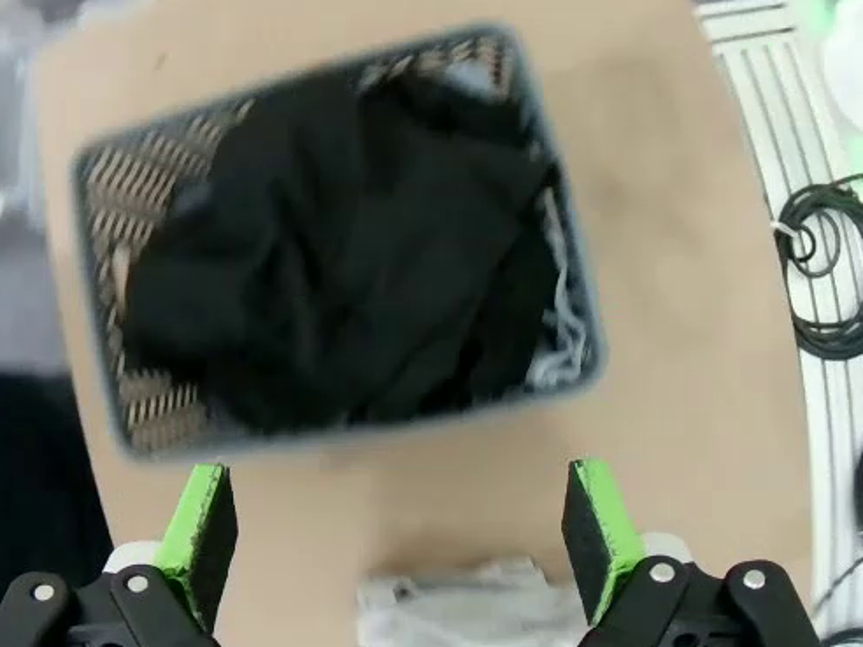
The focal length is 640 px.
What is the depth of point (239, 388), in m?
0.39
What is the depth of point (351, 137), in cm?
31.0
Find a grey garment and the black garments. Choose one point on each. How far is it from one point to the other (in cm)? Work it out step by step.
Grey garment: pixel (472, 618), depth ≈ 40.1 cm
Black garments: pixel (342, 269), depth ≈ 32.1 cm
Gap in the image plane ≈ 26.5 cm
Depth gap = 40.1 - 32.1 = 8.0 cm
Total distance = √(gap in the image plane² + depth gap²) = √(26.5² + 8.0²) = 27.7 cm
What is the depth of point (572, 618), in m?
0.40
